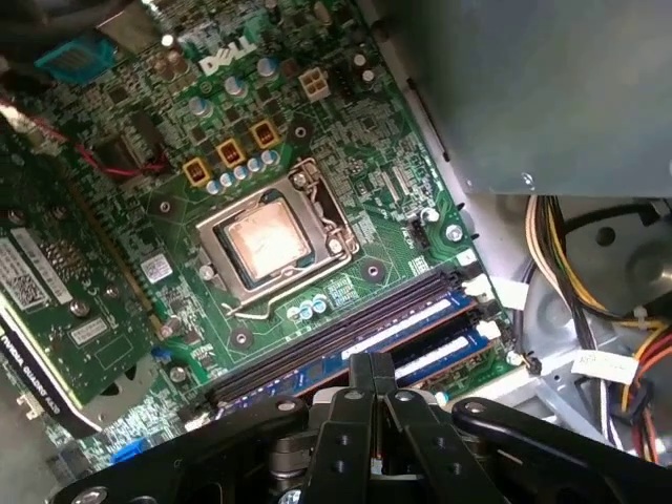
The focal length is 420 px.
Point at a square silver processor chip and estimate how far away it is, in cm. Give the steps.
Pixel: (267, 238)
Edge pixels: (251, 210), (283, 267)
Span in pixels = √((283 − 251)² + (267 − 210)²) = 65 px
True span ≈ 3.1 cm
Distance from the camera = focal length × true span ÷ span in pixels = 420 × 3.1 ÷ 65 = 20.0 cm
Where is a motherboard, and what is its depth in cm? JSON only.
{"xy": [232, 219], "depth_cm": 19.8}
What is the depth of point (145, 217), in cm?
20.2
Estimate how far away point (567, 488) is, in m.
0.086
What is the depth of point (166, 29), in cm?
18.9
